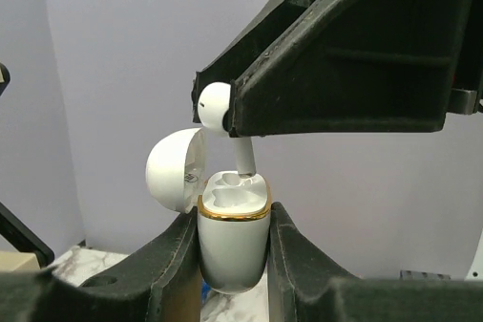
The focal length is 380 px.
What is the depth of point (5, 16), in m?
0.684
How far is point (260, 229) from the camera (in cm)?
11.0
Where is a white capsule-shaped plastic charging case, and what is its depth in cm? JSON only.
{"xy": [234, 203], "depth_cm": 11.1}
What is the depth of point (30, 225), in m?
0.773
